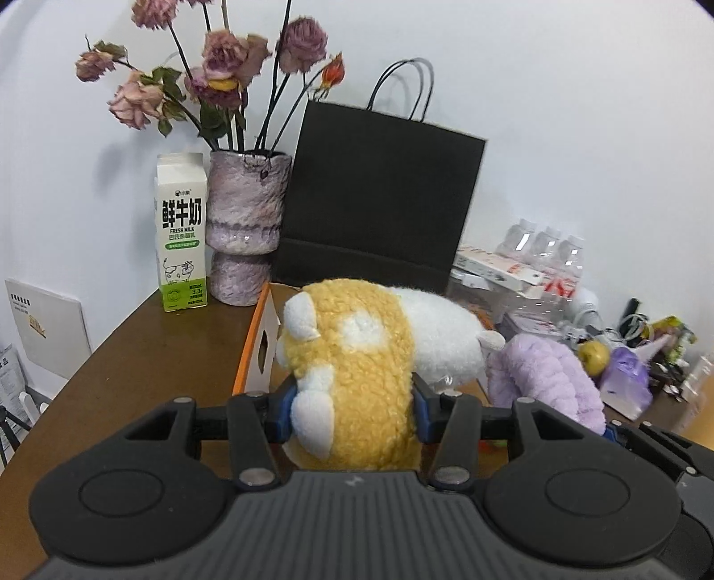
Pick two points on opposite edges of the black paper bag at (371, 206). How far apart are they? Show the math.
Real size ~ 25.4 cm
Opposite edges: (288, 188), (462, 227)
Apparent size = sqrt((462 - 288)**2 + (227 - 188)**2) = 178 px
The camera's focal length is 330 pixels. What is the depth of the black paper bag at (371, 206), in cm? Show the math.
Depth = focal length * real size / apparent size = 330 * 25.4 / 178 = 47.1 cm
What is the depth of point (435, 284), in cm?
49.7
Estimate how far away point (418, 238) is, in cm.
46.9
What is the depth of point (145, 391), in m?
0.317
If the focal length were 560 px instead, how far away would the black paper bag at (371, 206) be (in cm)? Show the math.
Depth = focal length * real size / apparent size = 560 * 25.4 / 178 = 79.9 cm
